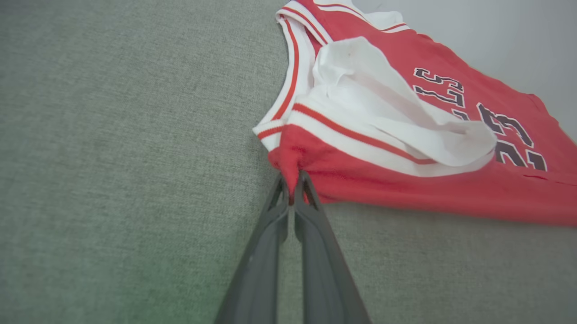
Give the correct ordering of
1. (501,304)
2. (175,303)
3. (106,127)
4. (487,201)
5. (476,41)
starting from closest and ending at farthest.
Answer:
(175,303)
(106,127)
(501,304)
(487,201)
(476,41)

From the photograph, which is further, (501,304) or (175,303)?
(501,304)

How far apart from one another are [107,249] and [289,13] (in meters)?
0.220

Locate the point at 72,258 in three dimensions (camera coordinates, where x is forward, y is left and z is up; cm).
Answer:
(8.3, 8.7, -3.5)

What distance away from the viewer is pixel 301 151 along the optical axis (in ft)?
0.374

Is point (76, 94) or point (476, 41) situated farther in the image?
point (476, 41)

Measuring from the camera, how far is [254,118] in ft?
0.450

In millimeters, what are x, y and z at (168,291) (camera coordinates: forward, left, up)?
(89, 50, -50)

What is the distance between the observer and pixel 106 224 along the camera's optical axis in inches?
3.62

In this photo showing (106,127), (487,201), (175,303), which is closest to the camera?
(175,303)

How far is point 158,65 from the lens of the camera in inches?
5.28

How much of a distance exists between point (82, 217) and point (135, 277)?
3.5cm

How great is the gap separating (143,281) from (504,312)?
0.681 ft

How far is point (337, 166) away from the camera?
11.9 centimetres

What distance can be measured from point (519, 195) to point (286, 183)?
0.677 ft

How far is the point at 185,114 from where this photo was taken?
4.90 inches

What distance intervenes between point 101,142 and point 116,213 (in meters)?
0.038

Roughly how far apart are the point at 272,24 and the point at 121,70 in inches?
5.28

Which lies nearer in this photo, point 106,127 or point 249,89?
point 106,127

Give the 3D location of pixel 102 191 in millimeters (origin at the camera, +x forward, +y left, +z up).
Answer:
(96, 85, -9)

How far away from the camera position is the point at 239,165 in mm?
121

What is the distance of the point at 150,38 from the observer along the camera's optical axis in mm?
143

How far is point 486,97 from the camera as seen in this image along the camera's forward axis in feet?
0.817
